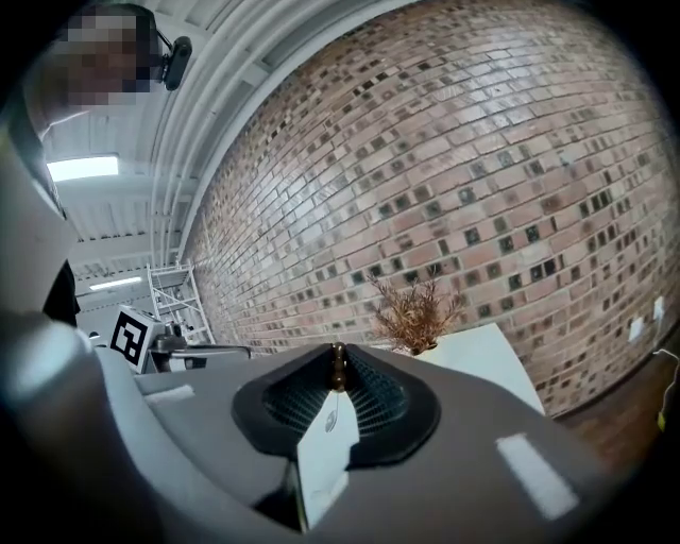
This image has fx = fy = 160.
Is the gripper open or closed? The gripper looks closed, with its black fingers meeting at the tips.
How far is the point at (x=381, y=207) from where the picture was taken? 51.7 cm from the camera.
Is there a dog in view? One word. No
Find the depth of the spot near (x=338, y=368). Depth: 10.1 cm.
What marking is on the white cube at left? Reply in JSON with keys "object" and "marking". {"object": "white cube", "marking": "black and white square fiducial marker"}
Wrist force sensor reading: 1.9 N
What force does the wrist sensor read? The wrist force sensor reads 1.9 N.
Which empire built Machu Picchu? Machu Picchu was built by the Inca Empire.
